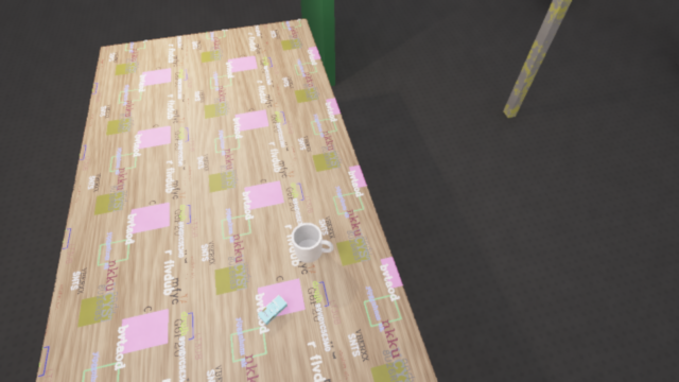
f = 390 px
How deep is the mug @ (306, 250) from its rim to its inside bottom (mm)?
75mm.

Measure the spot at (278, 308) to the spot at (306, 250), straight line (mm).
149mm.

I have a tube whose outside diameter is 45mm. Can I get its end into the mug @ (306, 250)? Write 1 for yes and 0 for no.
1

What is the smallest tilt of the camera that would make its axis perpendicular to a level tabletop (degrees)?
36°.

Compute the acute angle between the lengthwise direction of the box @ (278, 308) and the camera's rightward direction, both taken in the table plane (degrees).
45°.

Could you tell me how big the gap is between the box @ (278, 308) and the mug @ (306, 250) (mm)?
108mm.

